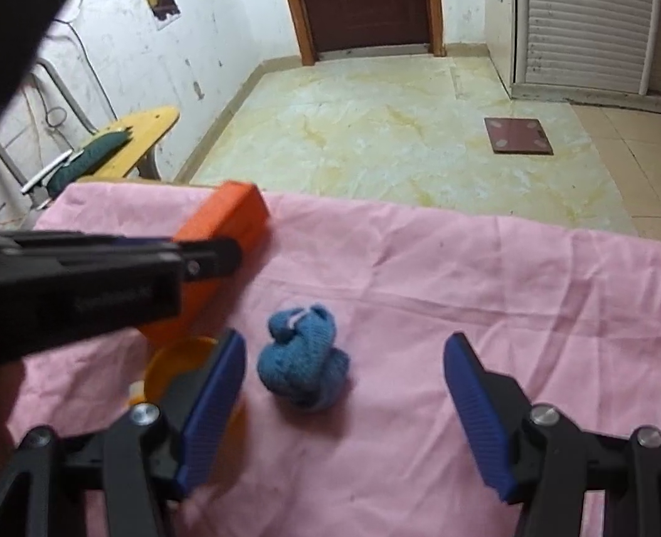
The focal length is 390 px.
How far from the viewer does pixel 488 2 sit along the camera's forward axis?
162.0 centimetres

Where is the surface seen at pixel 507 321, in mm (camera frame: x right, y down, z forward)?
(73, 23, 147)

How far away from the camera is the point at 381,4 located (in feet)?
6.306

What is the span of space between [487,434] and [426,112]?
179.5 centimetres

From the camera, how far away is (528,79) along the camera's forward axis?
1.521m

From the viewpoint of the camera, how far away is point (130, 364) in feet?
0.569

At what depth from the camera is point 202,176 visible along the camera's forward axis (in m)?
1.673

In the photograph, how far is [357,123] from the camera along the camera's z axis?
1.696m

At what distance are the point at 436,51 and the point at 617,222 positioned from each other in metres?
1.574

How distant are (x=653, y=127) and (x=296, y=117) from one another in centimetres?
184.8

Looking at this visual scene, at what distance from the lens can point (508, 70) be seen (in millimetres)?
1559

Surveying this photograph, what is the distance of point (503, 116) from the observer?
1539mm

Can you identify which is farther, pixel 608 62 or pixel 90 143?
pixel 608 62

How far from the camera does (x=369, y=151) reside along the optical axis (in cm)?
153.6

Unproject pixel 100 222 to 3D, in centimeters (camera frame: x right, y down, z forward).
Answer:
(-17.3, -3.2, 25.2)

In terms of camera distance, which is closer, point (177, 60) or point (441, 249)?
point (441, 249)

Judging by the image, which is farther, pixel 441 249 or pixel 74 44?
pixel 74 44

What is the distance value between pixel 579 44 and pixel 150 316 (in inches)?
78.51

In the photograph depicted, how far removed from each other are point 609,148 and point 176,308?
1787 millimetres

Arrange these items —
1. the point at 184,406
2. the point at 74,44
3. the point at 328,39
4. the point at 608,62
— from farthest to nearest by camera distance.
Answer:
the point at 328,39 → the point at 608,62 → the point at 74,44 → the point at 184,406

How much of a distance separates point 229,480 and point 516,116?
1.825 metres

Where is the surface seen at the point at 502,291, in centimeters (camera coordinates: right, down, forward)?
(7.3, 1.0, 15.4)

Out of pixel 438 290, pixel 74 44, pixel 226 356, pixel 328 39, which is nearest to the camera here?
pixel 226 356
